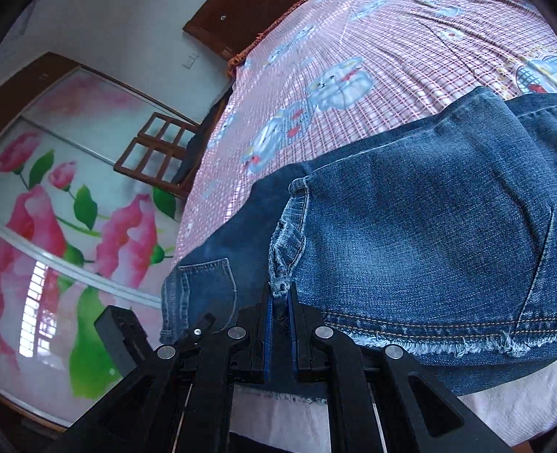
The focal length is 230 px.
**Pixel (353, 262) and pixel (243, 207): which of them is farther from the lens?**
Pixel (243, 207)

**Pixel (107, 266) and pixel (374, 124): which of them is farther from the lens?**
Pixel (107, 266)

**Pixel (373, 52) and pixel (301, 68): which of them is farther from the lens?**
Pixel (301, 68)

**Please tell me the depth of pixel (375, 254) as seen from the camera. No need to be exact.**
About 14 centimeters

